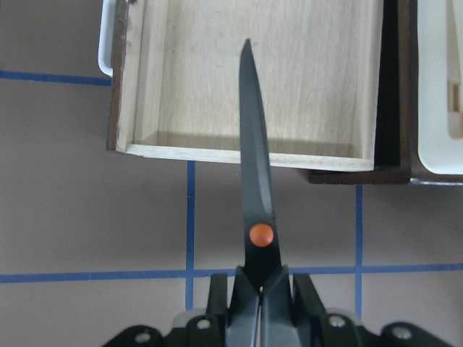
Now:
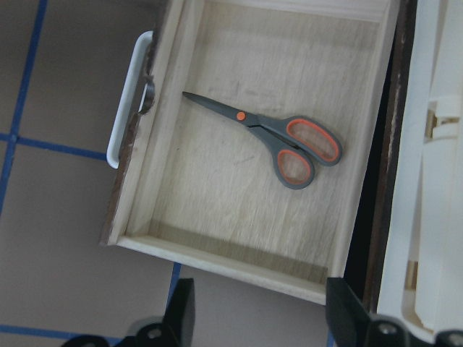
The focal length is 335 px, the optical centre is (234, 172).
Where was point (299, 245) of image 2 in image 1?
[320, 126]
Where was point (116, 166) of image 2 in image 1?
[110, 73]
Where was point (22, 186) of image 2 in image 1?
[13, 124]
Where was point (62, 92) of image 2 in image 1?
[37, 18]
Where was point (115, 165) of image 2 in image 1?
[109, 72]
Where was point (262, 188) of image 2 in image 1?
[270, 75]
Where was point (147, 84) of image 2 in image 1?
out of view
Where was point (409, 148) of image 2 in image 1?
out of view
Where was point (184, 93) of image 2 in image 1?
out of view
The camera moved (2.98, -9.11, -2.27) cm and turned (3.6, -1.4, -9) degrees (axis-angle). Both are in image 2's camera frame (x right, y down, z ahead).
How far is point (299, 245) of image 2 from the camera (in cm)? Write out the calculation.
Same point in image 1: (320, 126)
Lens distortion: small
With the camera's turn undone = (320, 126) rotated by (-3.6, 1.4, 9) degrees = (333, 162)
Parallax in y = 162 - 245 = -83 px
Pixels from centre = 162 - 172 = -10 px
Depth = (focal length * move down - pixels from centre * move ahead) / parallax = (335 * (-9.11) - (-10) * (-2.27)) / (-83) = (-3051.85 - 22.7) / (-83) = -3074.55 / (-83) = 37.0 cm
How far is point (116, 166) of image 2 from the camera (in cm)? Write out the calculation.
Same point in image 1: (110, 73)
Lens distortion: small
With the camera's turn undone = (110, 73) rotated by (-3.6, 1.4, 9) degrees = (136, 79)
Parallax in y = 79 - 166 = -87 px
Pixels from centre = 79 - 172 = -93 px
Depth = (focal length * move down - pixels from centre * move ahead) / parallax = (335 * (-9.11) - (-93) * (-2.27)) / (-87) = (-3051.85 - 211.11) / (-87) = -3262.96 / (-87) = 37.5 cm
